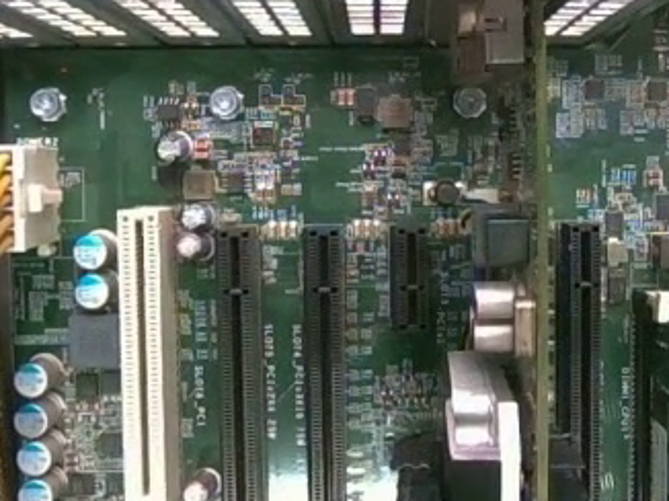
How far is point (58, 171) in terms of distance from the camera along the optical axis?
200mm

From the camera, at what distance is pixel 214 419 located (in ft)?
0.666

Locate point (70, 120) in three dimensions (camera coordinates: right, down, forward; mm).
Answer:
(-62, -31, 199)

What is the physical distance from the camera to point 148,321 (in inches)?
7.44

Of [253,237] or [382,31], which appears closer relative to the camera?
[382,31]

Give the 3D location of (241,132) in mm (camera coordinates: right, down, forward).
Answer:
(-22, -29, 197)

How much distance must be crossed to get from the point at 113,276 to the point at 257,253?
0.034m

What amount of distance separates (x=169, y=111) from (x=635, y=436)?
0.140m

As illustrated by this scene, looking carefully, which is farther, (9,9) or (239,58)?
(239,58)

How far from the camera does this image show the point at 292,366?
0.660 feet

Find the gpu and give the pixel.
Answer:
(516, 311)

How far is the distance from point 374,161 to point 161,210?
5.1 cm

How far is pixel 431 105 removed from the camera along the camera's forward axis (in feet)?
0.636

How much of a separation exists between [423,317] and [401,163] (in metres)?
0.038

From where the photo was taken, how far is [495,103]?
0.193m

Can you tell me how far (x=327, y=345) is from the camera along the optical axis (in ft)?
0.653

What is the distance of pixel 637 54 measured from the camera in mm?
189
